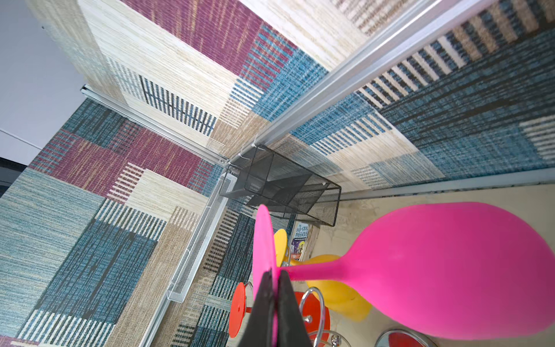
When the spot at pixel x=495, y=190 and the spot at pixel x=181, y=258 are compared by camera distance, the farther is the spot at pixel x=181, y=258.
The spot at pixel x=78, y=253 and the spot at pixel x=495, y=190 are 110.5 centimeters apart.
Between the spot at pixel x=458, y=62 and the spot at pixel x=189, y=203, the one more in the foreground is the spot at pixel x=458, y=62.
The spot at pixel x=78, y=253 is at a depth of 62.7 centimeters.
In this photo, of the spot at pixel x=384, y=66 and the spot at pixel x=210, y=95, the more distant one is the spot at pixel x=210, y=95.
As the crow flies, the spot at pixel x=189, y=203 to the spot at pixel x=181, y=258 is 19.7 centimeters.
